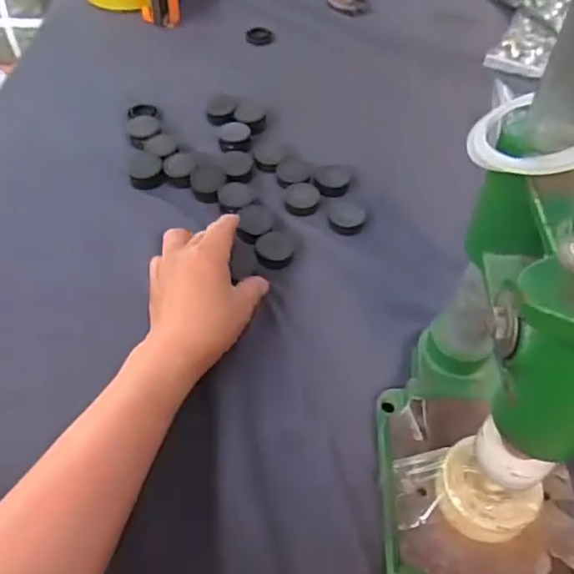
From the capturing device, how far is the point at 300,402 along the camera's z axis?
418 mm

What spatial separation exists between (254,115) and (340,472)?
37.4 centimetres

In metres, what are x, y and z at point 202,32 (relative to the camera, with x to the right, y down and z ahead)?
(-0.106, -0.319, 0.726)

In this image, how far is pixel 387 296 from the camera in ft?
1.57

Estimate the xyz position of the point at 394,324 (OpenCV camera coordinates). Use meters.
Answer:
(0.085, 0.030, 0.459)

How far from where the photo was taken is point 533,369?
23.9 centimetres

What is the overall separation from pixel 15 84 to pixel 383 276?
1.503ft

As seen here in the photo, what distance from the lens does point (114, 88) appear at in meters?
0.65

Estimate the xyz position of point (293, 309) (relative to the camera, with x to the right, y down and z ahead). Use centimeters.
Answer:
(0.5, 1.9, 46.9)

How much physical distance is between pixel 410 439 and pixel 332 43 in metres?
0.53

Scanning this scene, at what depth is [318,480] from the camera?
38.5cm

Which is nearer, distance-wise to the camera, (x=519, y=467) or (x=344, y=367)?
(x=519, y=467)

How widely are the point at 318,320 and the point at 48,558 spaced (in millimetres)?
254

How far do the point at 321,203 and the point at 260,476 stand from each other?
26.7 centimetres

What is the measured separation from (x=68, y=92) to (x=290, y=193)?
28.3 cm

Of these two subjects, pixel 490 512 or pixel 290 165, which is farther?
pixel 290 165

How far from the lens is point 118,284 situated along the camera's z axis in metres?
0.55

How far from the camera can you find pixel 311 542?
1.182ft

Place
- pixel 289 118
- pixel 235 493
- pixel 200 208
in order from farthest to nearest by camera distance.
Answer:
pixel 289 118
pixel 200 208
pixel 235 493

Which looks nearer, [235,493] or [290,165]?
[235,493]

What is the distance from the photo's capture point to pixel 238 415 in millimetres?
404

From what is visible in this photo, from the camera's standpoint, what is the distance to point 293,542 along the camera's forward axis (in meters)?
0.36

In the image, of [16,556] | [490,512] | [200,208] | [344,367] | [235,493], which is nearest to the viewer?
[16,556]
